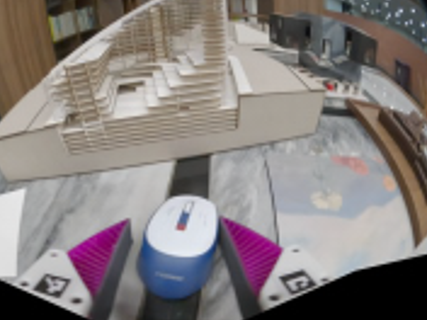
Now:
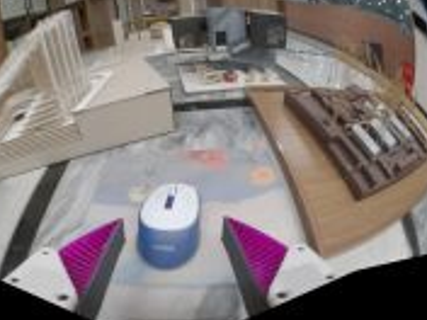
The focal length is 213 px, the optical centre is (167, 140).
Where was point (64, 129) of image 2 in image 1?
[219, 114]
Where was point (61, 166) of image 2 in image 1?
[198, 161]
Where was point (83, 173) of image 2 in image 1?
[241, 173]
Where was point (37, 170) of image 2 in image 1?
[161, 165]
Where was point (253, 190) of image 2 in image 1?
[388, 194]
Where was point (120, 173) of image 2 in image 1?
[289, 176]
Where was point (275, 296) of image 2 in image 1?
on the gripper
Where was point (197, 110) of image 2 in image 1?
hidden
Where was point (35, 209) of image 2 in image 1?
hidden
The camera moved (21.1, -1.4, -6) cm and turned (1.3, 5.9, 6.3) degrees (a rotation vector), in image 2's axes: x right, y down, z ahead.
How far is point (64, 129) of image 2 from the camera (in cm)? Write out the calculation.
In image 1: (219, 114)
Lens distortion: too large to triangulate
Depth ≈ 33.0 cm
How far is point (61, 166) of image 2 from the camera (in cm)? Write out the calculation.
In image 1: (198, 161)
Lens distortion: too large to triangulate
Depth ≈ 35.1 cm
